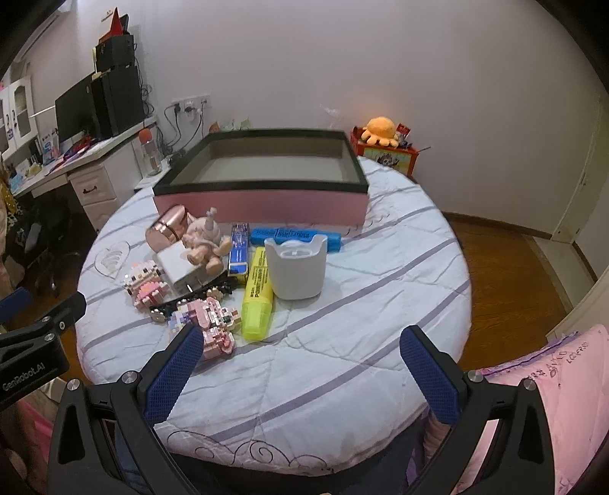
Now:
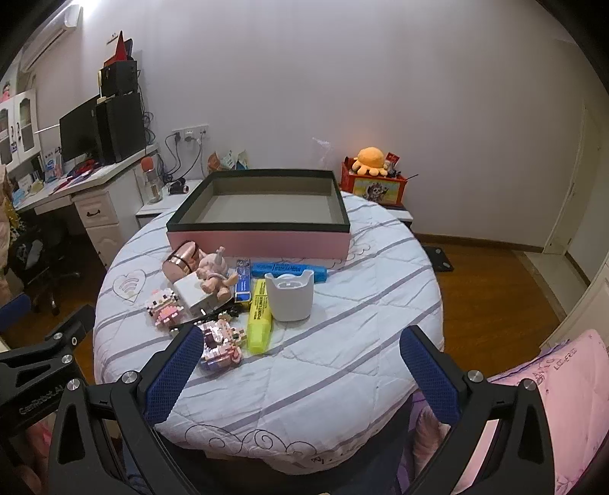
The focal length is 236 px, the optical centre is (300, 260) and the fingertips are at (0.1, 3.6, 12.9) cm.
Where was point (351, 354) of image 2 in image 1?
[373, 342]
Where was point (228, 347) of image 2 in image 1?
[217, 333]
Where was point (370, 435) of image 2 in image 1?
[390, 440]
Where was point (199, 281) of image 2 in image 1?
[185, 250]
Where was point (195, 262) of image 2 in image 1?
[183, 230]
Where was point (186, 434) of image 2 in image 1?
[168, 439]
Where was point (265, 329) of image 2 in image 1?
[264, 310]
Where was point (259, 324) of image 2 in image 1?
[258, 303]
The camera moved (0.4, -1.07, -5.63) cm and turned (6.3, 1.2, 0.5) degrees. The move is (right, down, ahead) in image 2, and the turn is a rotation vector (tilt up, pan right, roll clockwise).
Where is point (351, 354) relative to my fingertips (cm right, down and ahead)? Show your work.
In image 1: (373, 342)
Lens distortion: small
Corrected for the turn = (373, 342) rotated by (-6.3, -1.2, -0.5) degrees = (372, 371)
Shift in x = 372 - 351 = 21 px
Pixels from centre = 372 - 300 = 72 px
Depth = (focal length · move right - pixels from centre · move ahead) / shift = (236 · 0.4 - 72 · (-5.63)) / 21 = (94.4 - (-405.36)) / 21 = 499.76 / 21 = 23.8 cm
Right of the camera ≈ 5.5 cm
Down from the camera ≈ 10.2 cm
Offset = (right, down, depth) - fingertips = (5.5, 10.2, 23.8) - (0.1, 3.6, 12.9) = (5.4, 6.6, 10.9) cm
Between the fingers? no
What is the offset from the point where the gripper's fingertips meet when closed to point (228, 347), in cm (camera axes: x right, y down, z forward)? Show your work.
In image 1: (217, 333)
Lens distortion: small
Corrected for the turn = (217, 333) rotated by (-6.3, -1.2, -0.5) degrees = (209, 364)
Shift in x = 209 - 228 = -19 px
Pixels from centre = 209 - 300 = -91 px
Depth = (focal length · move right - pixels from centre · move ahead) / shift = (236 · 0.4 - (-91) · (-5.63)) / (-19) = (94.4 - 512.33) / (-19) = -417.93 / (-19) = 22.0 cm
Right of the camera ≈ -7.3 cm
Down from the camera ≈ 8.7 cm
Offset = (right, down, depth) - fingertips = (-7.3, 8.7, 22.0) - (0.1, 3.6, 12.9) = (-7.4, 5.1, 9.1) cm
Between the fingers? no
